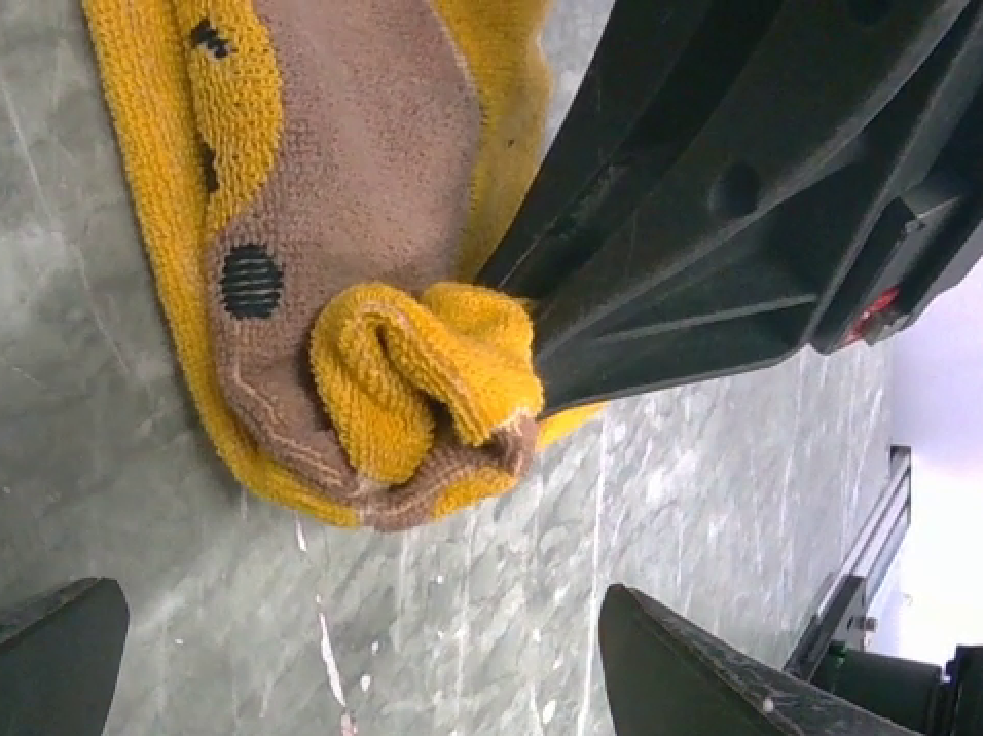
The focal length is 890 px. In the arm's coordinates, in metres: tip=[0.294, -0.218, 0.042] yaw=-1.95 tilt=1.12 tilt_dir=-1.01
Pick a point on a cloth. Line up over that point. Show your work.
Cloth: pixel (328, 124)
Going straight down, the gripper lands at: (208, 576)
Error right in the picture: about 0.004 m
Error up in the picture: about 0.082 m
Picture right, in the arm's axes = (cos(yaw), sin(yaw)) = (cos(-1.95), sin(-1.95)) = (-0.370, -0.929)
Picture up, in the arm's axes = (-sin(yaw), cos(yaw)) = (0.929, -0.370)
Move = error right * picture right + error up * picture up = 0.004 * (-0.370, -0.929) + 0.082 * (0.929, -0.370) = (0.075, -0.034) m
Target = tip + move = (0.294, -0.218) + (0.075, -0.034) = (0.369, -0.252) m
Length of the move = sqrt(0.075^2 + (-0.034)^2) = 0.082 m
Lined up before the move (within 0.02 m)? 0.082 >= 0.02, so no
